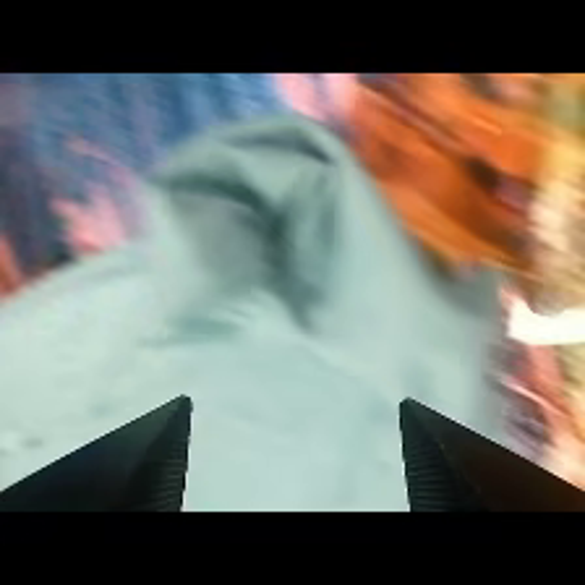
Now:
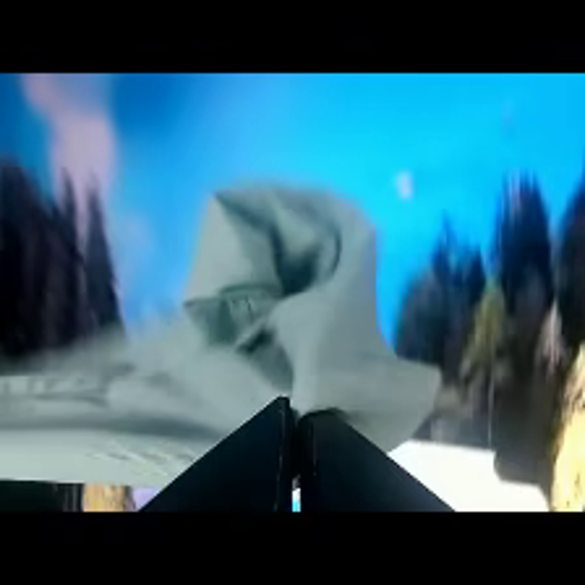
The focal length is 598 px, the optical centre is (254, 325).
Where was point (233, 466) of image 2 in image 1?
on the gripper
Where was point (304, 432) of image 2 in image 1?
on the gripper
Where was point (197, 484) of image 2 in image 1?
on the gripper
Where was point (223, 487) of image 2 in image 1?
on the gripper
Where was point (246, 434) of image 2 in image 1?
on the gripper
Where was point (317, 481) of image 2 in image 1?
on the gripper
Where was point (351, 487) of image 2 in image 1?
on the gripper
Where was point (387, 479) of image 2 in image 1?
on the gripper
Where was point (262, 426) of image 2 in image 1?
on the gripper
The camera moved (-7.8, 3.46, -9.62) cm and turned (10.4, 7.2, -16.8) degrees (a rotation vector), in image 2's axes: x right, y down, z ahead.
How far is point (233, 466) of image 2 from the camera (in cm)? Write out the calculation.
Match in image 1: it moves with the camera, so can't triangulate
Depth by eye ≈ 11.6 cm
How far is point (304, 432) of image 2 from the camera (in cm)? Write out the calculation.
Match in image 1: it moves with the camera, so can't triangulate
Depth by eye ≈ 14.5 cm
